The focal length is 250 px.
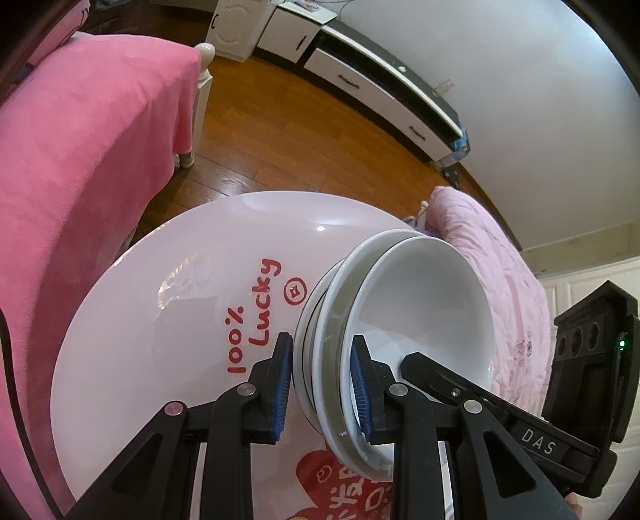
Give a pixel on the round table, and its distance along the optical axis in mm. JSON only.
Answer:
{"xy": [160, 340], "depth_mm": 136}

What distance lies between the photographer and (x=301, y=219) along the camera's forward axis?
197mm

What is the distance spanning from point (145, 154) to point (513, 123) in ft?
7.64

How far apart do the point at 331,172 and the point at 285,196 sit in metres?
1.15

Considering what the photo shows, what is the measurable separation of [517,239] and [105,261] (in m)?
3.84

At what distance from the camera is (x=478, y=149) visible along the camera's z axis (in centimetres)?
176.6

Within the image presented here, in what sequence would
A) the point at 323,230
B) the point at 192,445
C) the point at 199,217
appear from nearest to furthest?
1. the point at 192,445
2. the point at 199,217
3. the point at 323,230

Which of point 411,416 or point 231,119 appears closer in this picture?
point 411,416

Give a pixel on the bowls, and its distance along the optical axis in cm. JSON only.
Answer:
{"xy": [400, 320], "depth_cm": 15.7}

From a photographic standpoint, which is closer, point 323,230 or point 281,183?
point 323,230

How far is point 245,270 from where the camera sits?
170mm

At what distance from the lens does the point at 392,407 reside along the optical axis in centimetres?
7.1

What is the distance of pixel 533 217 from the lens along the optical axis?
215.1cm

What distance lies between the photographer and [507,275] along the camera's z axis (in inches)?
29.93

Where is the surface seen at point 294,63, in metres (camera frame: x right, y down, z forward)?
(-0.185, -1.343, 1.204)

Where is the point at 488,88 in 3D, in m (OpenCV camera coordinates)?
(1.213, -1.370, 1.186)

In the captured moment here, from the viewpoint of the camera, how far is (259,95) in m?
1.13

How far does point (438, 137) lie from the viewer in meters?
1.53

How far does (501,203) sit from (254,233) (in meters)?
2.97
